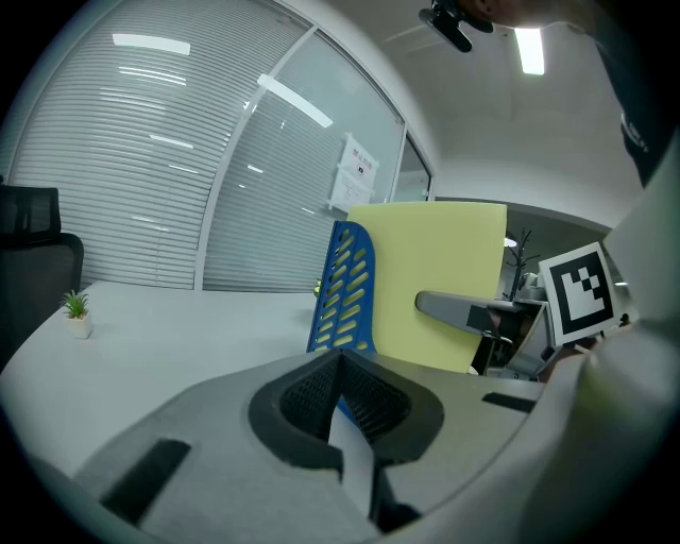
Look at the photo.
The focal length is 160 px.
measured depth of the folder at column 437, row 286 (m) = 0.16
viewer distance to the surface at column 446, row 332 (m) = 0.15
the surface at column 238, row 345 depth (from camera) (m) = 0.32
farther one between the surface at column 468, row 211 and the surface at column 347, row 268 = surface at column 347, row 268
3D dist the folder at column 437, row 286 to the surface at column 351, row 313 (m) = 0.13
est. distance the surface at column 238, row 345 to the surface at column 468, row 211 (m) = 0.48
depth reading for the surface at column 391, row 208 (m) = 0.20
